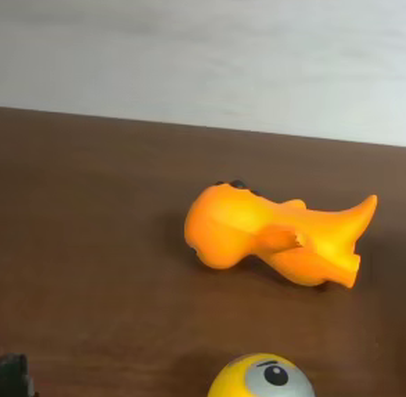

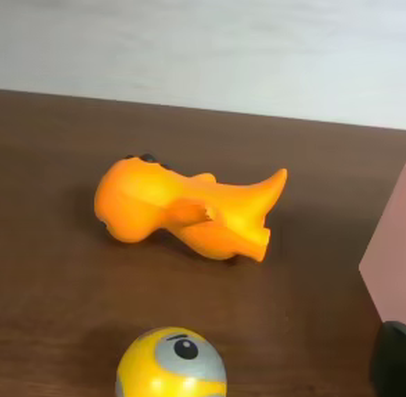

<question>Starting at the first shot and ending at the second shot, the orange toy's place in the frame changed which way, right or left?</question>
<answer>Left</answer>
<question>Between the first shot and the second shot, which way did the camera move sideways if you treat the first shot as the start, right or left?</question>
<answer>Right</answer>
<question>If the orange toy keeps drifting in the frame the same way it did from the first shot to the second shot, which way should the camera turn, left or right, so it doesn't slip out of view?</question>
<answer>Left</answer>
